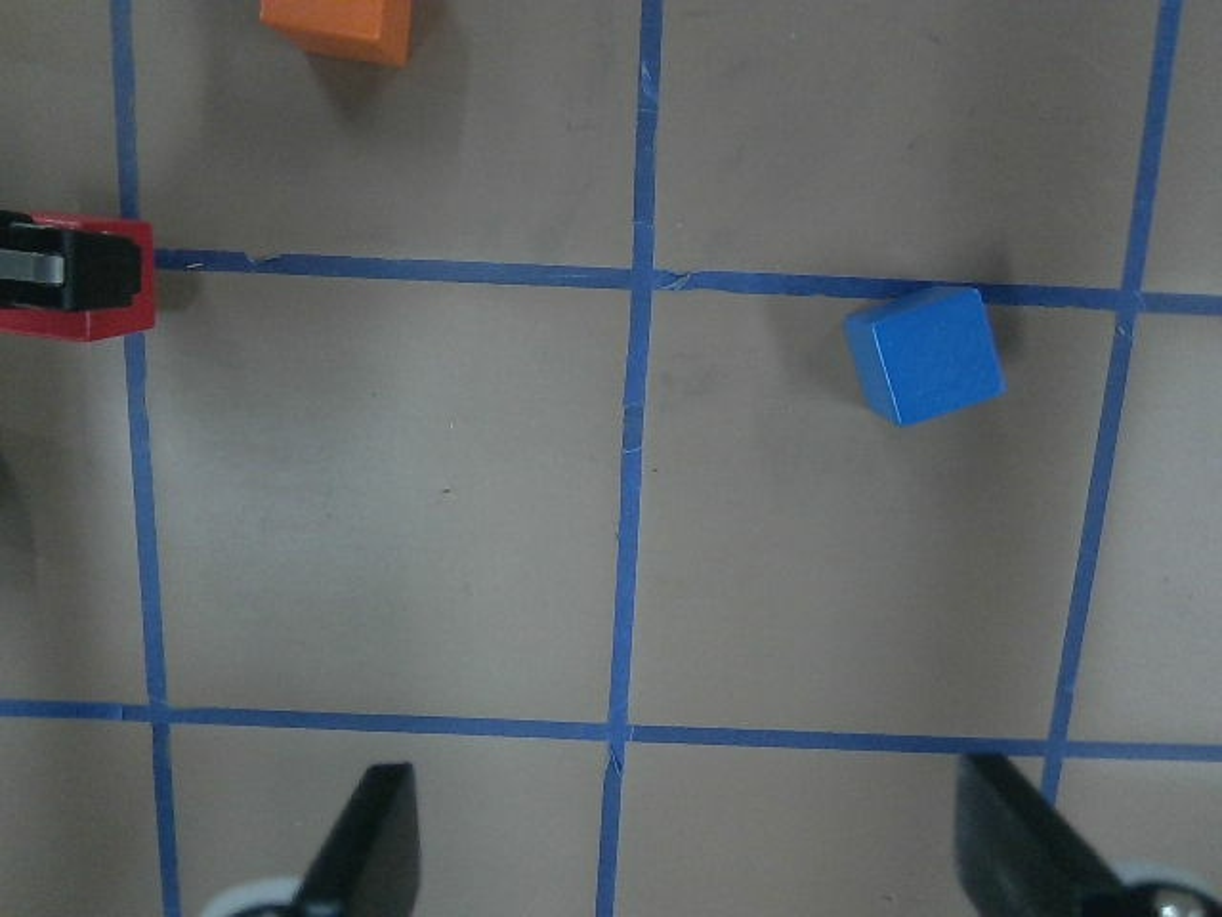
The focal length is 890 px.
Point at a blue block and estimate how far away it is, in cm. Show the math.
Location: (927, 356)
Endpoints: (857, 377), (993, 332)
Apparent size = sqrt((993 - 857)^2 + (377 - 332)^2) = 143 px
True size ≈ 6.3 cm
Depth = focal length * true size / apparent size = 890 * 6.3 / 143 = 39.2 cm
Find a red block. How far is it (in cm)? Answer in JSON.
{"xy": [100, 325], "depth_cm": 36.1}
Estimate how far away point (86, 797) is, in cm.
48.2
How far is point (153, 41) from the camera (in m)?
0.406
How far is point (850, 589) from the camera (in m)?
0.459
